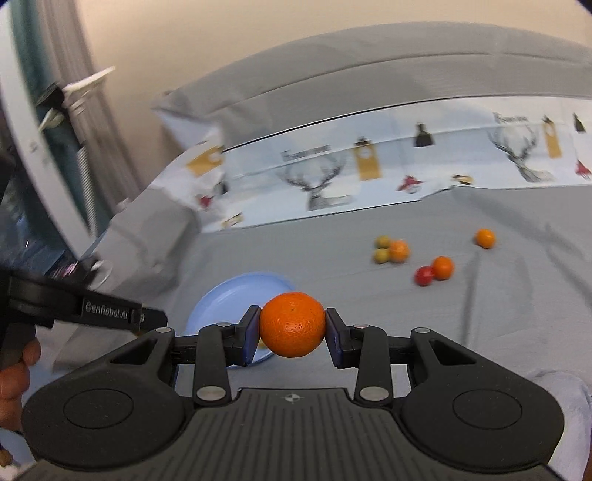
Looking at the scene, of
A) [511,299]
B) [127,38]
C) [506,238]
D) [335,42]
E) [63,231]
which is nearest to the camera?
[511,299]

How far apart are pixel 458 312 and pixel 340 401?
37.0 centimetres

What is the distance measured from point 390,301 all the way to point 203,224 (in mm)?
523

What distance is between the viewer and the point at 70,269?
410 millimetres

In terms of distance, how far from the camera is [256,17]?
0.63 m

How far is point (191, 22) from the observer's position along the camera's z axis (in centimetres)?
65.8

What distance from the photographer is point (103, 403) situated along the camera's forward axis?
1.75 inches

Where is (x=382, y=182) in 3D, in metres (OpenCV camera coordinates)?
(0.229, -0.171, 0.682)

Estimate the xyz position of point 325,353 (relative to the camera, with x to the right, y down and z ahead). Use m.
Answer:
(0.044, 0.146, 0.363)

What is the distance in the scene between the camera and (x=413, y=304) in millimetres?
385

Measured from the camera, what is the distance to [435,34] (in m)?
0.49

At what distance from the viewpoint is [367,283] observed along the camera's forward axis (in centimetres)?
44.9

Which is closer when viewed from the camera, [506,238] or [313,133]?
[506,238]

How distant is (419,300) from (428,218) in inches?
8.65

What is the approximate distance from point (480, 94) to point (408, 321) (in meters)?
0.64

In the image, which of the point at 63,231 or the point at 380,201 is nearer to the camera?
the point at 380,201

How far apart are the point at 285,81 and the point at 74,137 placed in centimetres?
70.5

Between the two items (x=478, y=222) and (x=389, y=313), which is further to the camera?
(x=478, y=222)

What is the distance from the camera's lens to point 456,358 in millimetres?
71

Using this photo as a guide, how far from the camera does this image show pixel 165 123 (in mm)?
741

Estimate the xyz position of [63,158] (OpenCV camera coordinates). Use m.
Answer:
(-0.912, -0.355, 0.767)

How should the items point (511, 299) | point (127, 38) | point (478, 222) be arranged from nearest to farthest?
point (511, 299) < point (478, 222) < point (127, 38)

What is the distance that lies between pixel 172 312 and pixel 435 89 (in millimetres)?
817
